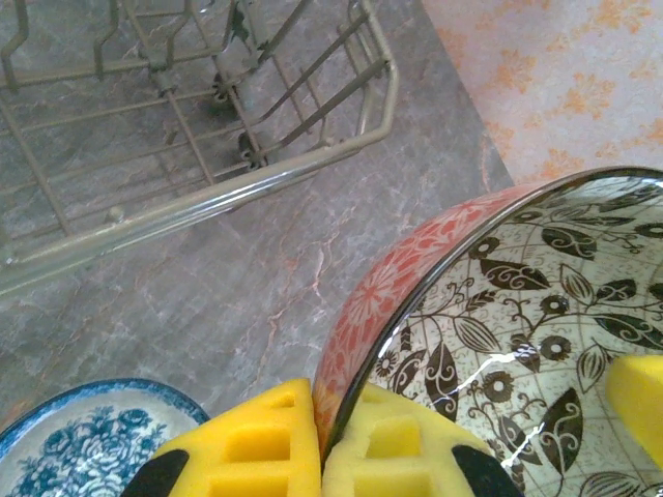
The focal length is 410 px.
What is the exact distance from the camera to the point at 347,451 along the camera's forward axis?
62mm

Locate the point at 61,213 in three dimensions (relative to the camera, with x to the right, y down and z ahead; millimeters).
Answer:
(-158, -21, 241)

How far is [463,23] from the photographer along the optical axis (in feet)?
1.735

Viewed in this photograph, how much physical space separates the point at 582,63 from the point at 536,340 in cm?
47.0

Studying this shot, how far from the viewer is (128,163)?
276 millimetres

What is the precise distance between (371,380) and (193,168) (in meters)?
0.234

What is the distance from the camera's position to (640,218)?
3.83 inches

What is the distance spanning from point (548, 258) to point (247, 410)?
0.309 feet

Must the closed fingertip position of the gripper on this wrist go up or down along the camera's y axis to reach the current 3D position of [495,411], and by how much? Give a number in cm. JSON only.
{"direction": "down", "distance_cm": 2.0}

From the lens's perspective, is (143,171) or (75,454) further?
(143,171)

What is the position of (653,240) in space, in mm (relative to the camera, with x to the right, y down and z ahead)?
(84, -2, 104)

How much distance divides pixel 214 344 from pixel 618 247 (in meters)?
0.245

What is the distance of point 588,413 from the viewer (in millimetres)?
130

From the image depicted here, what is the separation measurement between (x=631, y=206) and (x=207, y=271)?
253mm

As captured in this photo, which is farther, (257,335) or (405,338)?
(257,335)

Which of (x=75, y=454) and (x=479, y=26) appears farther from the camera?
(x=479, y=26)

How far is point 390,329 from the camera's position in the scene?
0.207 ft

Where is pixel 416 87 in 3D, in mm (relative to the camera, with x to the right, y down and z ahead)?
(102, -183, 459)

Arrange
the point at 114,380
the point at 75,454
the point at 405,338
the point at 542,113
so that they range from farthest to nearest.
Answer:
the point at 542,113, the point at 75,454, the point at 114,380, the point at 405,338

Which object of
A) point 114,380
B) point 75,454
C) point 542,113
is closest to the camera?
point 114,380

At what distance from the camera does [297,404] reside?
78 mm

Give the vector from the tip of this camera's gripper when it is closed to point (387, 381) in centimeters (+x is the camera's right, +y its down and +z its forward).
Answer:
(1.7, 0.5, 3.0)

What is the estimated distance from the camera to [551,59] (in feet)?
1.584

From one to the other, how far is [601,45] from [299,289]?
1.411 ft

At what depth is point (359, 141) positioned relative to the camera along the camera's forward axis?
0.594 ft

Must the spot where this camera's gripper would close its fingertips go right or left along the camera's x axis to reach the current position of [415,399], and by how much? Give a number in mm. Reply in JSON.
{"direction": "right", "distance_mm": 27}

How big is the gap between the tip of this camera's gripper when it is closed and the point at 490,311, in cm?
6.5
